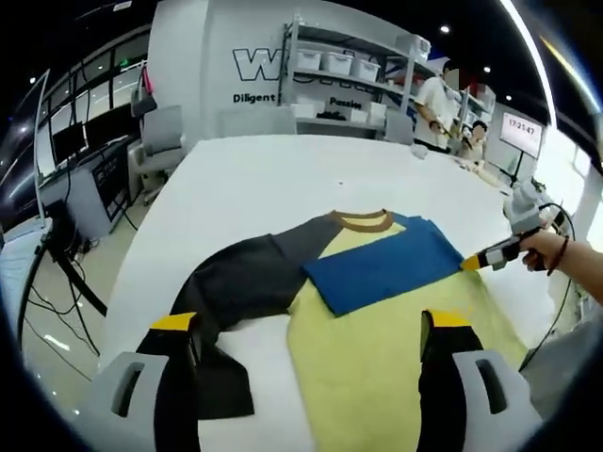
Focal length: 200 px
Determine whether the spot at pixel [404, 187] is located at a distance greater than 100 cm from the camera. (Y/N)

N

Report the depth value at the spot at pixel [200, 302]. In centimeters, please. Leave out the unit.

19.0

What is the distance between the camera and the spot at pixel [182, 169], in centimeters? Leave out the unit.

53.8

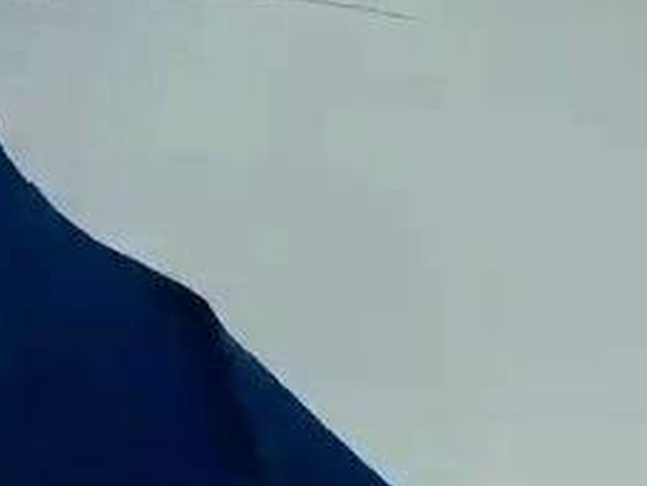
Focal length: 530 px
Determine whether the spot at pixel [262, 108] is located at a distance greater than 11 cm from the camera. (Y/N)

Y

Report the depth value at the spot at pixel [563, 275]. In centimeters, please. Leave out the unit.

16.8

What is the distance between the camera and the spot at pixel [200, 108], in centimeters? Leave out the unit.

21.6

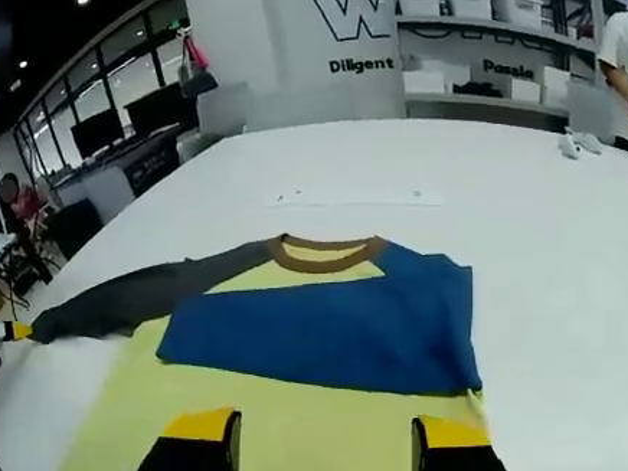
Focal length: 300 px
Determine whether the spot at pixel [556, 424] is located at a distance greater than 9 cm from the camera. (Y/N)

Y

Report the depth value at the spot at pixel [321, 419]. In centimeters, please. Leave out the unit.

19.3

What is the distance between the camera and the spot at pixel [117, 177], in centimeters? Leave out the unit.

185.1

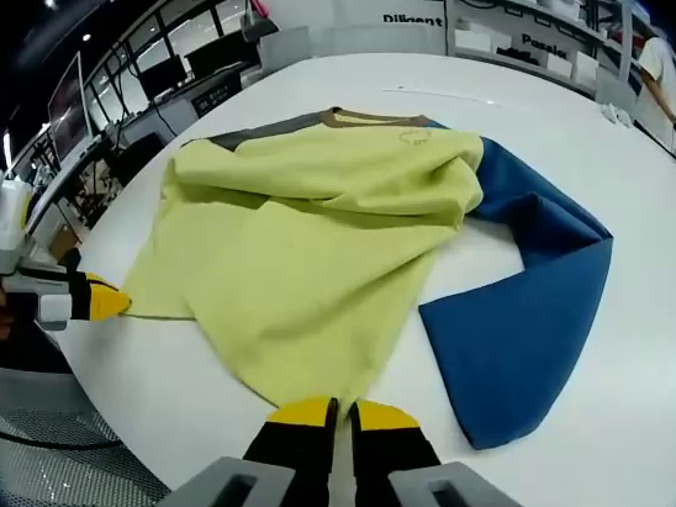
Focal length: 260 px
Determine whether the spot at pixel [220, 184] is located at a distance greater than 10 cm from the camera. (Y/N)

Y

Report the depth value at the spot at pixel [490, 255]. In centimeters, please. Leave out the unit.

15.6

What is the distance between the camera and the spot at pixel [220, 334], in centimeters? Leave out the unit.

14.5

